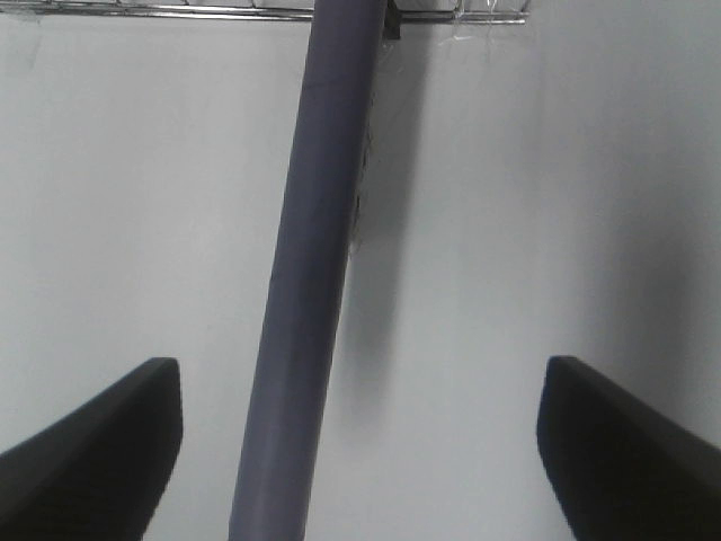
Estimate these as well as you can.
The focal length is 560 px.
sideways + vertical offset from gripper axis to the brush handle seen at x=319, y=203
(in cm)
left: 1.3 / up: 1.6

